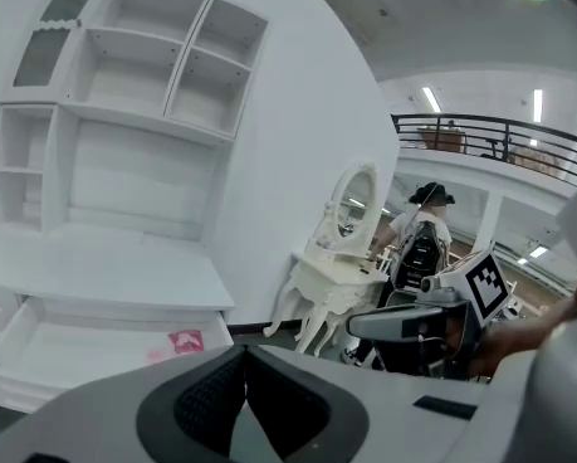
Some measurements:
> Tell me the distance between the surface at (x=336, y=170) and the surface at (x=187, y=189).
approximately 1.07 metres
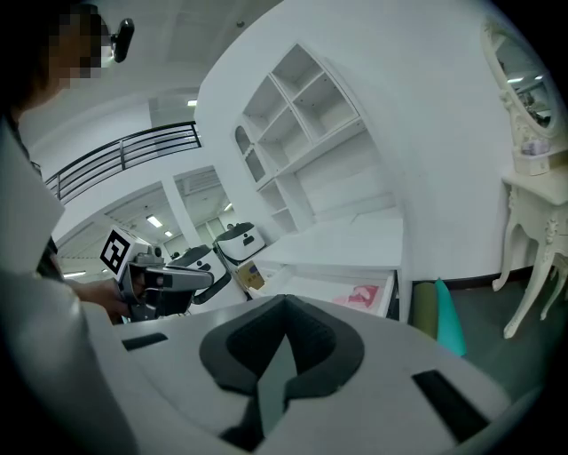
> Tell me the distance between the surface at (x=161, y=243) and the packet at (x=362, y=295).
approximately 6.09 metres
